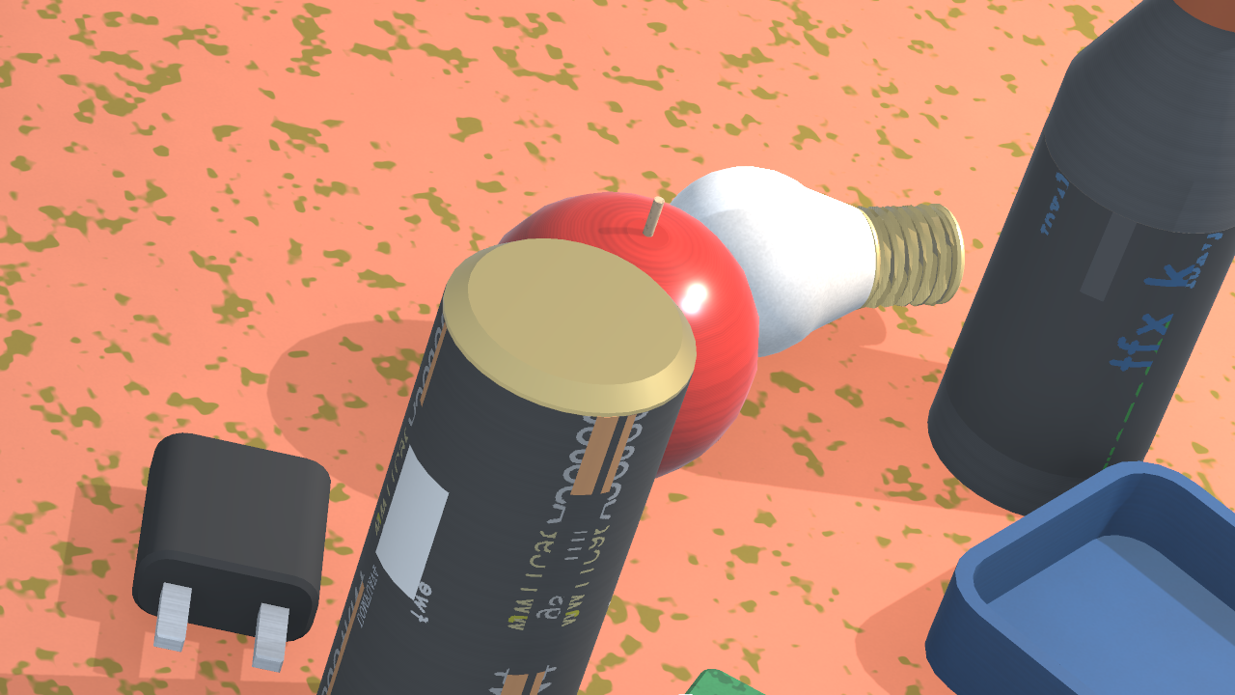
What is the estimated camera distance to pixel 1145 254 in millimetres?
1142

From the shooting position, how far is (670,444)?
1.132 metres

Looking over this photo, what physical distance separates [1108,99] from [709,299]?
0.103 meters

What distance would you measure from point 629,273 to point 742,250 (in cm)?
17.9

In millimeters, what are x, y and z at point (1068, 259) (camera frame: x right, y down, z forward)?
(106, -21, 1150)

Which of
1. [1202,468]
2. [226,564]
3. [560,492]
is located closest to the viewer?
[560,492]

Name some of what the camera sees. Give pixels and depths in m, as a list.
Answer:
- charger (232, 542): 1.079 m

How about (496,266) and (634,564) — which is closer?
(496,266)

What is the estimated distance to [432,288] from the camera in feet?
3.938

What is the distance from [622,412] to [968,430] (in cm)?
23.3

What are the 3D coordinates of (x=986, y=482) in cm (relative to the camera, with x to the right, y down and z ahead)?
(9.0, 3.3, 119.2)

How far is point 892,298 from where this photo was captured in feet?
3.988

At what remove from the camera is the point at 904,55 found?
1.333 metres

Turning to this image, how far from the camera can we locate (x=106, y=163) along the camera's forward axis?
1.204 meters

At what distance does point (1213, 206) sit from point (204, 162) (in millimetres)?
254

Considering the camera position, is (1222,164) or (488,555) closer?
(488,555)

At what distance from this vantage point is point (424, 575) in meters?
1.005

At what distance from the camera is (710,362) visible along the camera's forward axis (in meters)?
1.126
